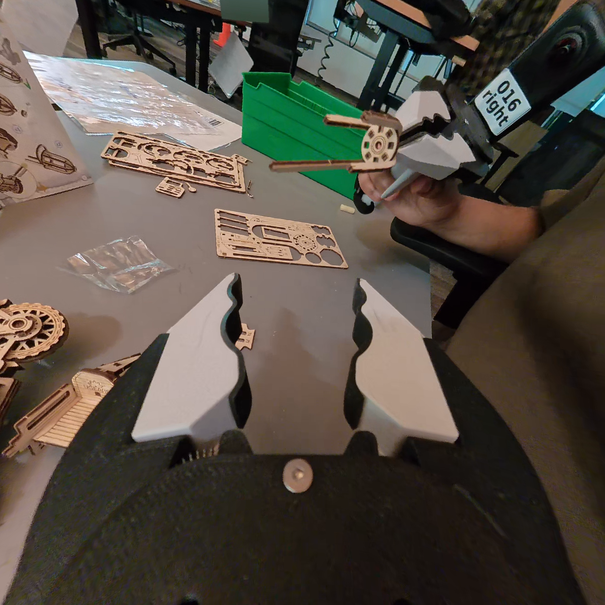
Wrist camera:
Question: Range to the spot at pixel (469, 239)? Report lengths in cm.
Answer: 34.5 cm, roughly.

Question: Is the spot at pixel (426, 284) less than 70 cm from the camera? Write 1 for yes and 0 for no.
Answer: 1

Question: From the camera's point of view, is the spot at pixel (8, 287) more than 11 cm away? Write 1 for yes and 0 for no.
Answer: 1

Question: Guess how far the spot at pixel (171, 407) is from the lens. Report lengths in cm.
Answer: Around 6.7 cm.

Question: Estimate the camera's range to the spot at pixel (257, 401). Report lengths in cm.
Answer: The depth is 19.1 cm.

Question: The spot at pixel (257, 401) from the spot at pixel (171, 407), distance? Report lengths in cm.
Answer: About 13.3 cm, straight-line.

